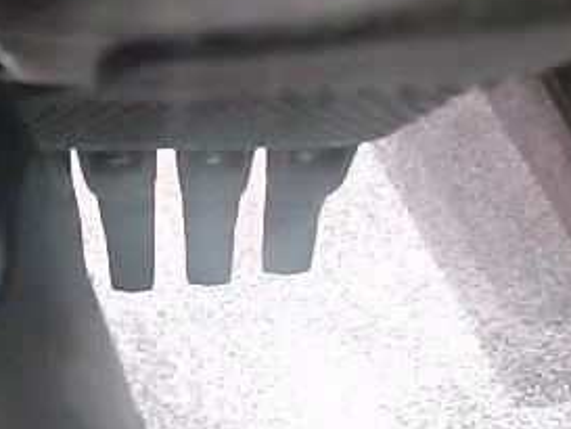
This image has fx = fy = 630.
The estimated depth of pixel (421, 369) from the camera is 48.4 cm.
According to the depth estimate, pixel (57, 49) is 5.2 cm from the camera.
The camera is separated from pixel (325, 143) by 7.8 cm.
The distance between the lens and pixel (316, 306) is 48.0 cm.
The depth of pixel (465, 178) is 56.8 cm.
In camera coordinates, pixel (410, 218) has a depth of 53.6 cm.
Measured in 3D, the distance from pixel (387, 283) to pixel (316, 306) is 6.1 cm.
